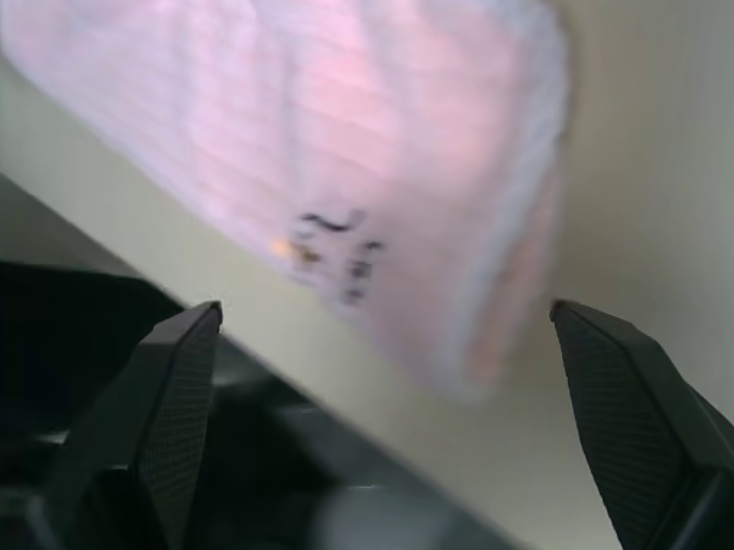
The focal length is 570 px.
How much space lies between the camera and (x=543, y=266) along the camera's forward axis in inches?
6.67

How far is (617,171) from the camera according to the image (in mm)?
149

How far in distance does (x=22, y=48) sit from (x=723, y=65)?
0.442 metres

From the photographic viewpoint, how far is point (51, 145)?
420 mm

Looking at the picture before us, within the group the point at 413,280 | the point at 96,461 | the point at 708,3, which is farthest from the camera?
the point at 413,280

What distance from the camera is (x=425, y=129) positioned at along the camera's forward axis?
0.586 ft

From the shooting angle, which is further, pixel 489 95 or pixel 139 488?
pixel 489 95

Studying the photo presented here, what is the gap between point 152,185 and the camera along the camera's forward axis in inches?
12.41

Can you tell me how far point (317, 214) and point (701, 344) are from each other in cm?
13.3

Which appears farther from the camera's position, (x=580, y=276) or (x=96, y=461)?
(x=580, y=276)

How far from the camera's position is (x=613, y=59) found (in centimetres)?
14.0

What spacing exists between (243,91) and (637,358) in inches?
7.74

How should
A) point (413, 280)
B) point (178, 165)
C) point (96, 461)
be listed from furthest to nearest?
point (178, 165) > point (413, 280) > point (96, 461)

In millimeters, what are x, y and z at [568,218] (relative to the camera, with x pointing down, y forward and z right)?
(-16, 163, 56)

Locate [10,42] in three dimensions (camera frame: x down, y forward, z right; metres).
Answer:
(-0.174, 0.412, -0.266)

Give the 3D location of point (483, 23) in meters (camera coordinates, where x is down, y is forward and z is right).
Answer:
(-0.070, 0.160, 0.032)

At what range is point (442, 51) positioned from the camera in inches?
6.73

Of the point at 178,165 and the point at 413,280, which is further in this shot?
the point at 178,165

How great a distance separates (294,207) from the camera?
227 millimetres

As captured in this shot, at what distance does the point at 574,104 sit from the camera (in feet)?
0.488

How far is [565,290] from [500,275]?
0.019 meters

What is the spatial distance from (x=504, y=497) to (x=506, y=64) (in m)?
0.138

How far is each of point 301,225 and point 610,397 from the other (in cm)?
14.7
